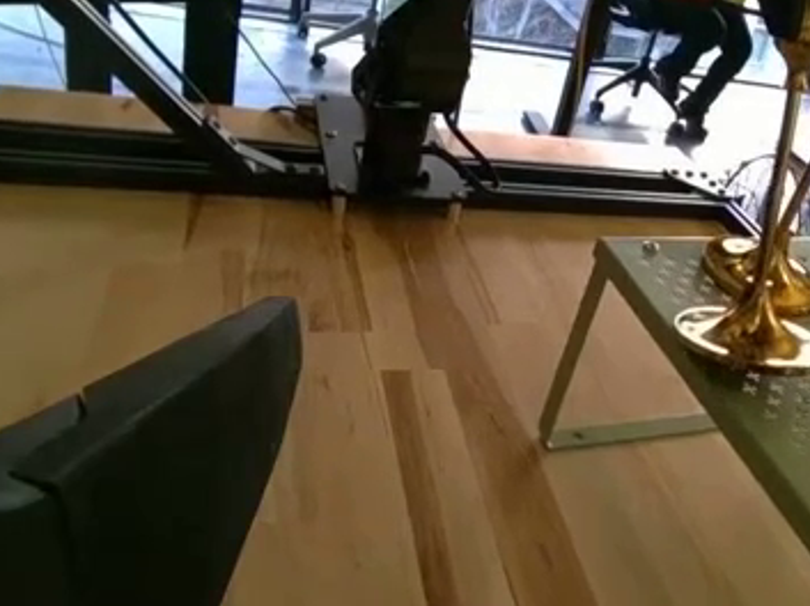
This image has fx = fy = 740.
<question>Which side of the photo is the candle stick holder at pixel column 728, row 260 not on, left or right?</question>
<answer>left</answer>
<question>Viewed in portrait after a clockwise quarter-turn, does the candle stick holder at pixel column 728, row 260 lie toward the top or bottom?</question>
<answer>bottom</answer>
